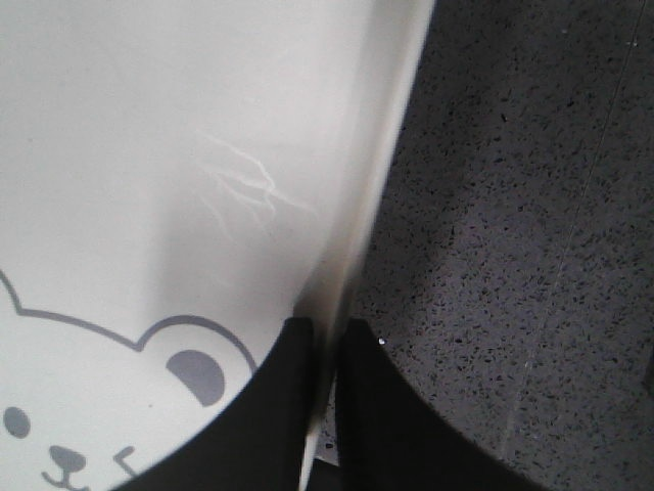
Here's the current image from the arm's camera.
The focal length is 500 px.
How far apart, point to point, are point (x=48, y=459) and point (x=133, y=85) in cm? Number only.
11.5
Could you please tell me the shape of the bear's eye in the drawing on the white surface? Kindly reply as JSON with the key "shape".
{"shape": "oval"}
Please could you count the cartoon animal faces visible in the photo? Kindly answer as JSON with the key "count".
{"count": 1}
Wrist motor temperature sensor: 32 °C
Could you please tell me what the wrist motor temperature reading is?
32 °C
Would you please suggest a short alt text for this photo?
White item with cartoon face on dark speckled surface
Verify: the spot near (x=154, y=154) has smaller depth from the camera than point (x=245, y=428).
No.
